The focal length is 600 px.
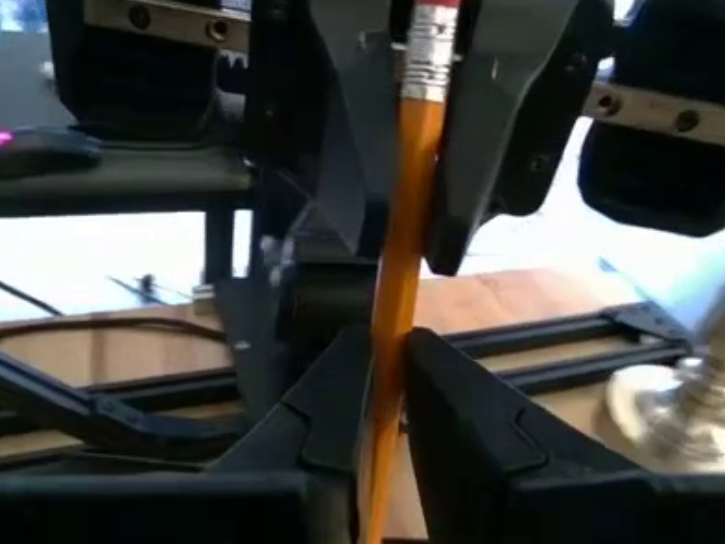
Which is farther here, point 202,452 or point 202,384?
point 202,384

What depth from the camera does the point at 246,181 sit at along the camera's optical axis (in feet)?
2.206

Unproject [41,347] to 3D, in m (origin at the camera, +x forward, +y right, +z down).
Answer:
(0.490, -0.269, 0.063)

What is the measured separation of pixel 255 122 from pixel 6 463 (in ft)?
1.134

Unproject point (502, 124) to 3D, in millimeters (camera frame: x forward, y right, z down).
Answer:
(104, 24, -26)

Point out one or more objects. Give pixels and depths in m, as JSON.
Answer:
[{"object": "pencil", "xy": [403, 231], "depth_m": 0.102}]

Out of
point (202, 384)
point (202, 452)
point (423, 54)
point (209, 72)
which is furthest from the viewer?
point (202, 384)

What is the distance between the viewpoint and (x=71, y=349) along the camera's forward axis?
0.494m

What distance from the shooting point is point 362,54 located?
0.390 ft

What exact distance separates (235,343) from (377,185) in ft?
1.382

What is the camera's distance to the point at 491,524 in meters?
0.063

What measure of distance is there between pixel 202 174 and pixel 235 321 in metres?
0.217

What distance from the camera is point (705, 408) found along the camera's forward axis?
464 millimetres

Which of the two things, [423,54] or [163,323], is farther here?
[163,323]

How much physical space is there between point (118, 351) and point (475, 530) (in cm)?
48.7

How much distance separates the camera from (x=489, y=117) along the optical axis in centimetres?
10.4

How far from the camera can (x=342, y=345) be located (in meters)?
0.096

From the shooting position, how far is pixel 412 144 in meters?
0.101
